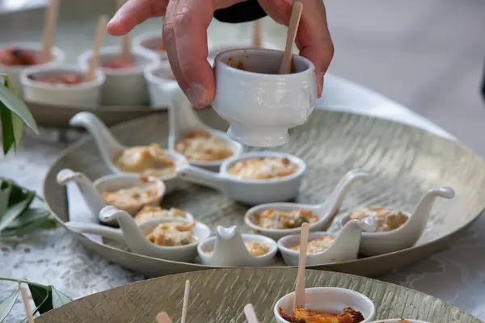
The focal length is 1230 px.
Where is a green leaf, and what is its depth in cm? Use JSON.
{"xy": [41, 298], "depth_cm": 84.0}
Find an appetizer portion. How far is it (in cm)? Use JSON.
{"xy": [263, 168], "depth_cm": 104.7}
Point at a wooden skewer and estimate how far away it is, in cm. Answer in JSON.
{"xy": [301, 268], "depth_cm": 78.8}
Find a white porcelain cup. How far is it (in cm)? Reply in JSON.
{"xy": [263, 95], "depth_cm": 80.7}
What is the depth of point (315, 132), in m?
1.18
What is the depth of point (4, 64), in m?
1.30
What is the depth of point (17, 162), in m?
1.13
